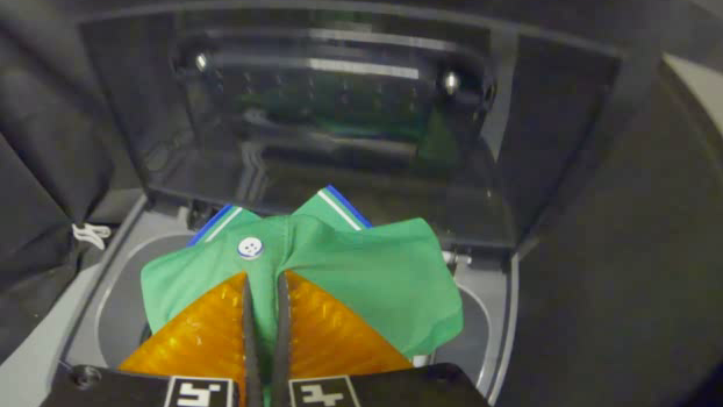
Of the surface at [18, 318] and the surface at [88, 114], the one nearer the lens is the surface at [88, 114].
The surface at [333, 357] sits 10 cm from the camera.
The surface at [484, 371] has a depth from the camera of 28 cm.
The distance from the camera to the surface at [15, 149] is 66 cm.
